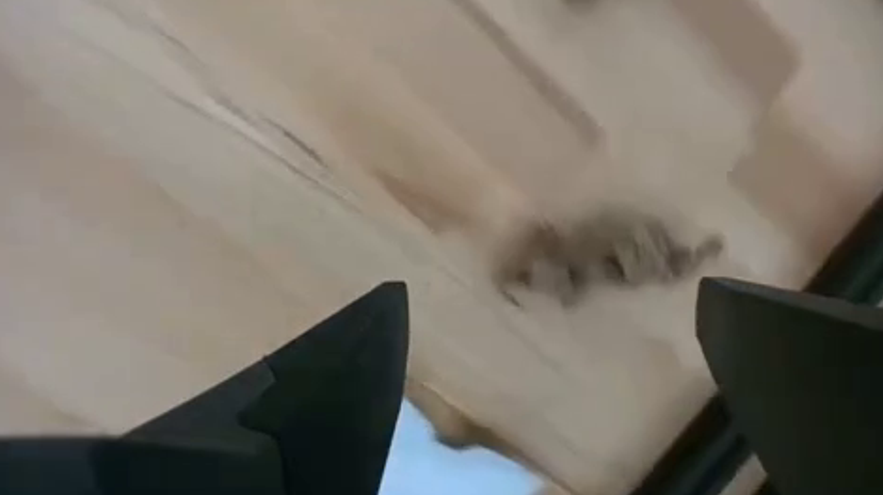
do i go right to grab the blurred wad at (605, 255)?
Yes
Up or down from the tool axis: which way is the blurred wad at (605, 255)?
down
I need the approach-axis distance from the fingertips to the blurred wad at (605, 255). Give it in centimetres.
14.3
